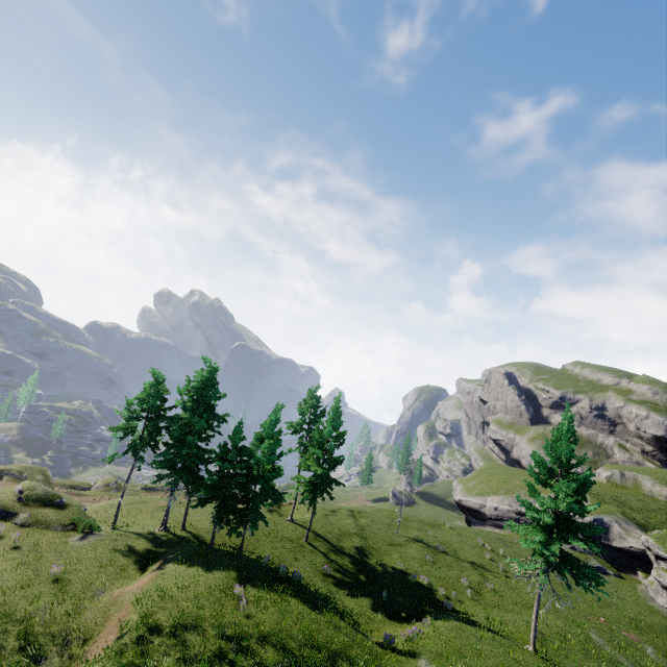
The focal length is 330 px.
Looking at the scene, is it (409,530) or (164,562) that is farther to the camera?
(409,530)

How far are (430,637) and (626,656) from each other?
17.7m

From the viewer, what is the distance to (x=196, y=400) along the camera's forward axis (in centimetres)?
2758

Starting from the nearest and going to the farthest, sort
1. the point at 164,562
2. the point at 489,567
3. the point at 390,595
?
1. the point at 164,562
2. the point at 390,595
3. the point at 489,567

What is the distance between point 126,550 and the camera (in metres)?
22.3

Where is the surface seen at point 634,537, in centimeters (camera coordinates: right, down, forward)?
(3533, 2394, 3919)

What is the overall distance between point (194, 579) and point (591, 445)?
69.5 m

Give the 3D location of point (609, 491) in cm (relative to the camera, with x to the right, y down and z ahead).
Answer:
(3862, 2212, 4672)

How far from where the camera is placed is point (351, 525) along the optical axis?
35.4 meters

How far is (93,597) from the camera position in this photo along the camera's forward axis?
17562 mm

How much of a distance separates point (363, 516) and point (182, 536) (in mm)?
21859

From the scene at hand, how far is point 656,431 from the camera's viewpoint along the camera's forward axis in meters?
55.2

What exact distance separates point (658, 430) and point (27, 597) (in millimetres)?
78982

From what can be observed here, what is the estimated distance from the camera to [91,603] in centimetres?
1636

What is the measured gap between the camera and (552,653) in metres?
21.4

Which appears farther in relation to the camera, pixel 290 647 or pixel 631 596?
pixel 631 596

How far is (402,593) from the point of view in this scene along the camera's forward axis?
1015 inches

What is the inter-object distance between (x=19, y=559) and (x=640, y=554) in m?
58.3

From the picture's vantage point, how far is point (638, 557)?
38969mm

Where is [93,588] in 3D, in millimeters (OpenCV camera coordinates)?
(-12076, 12810, 16766)

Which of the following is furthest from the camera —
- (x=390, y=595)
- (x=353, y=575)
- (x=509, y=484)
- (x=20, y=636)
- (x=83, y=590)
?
(x=509, y=484)

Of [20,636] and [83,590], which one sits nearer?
[20,636]

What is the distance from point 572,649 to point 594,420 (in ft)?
170
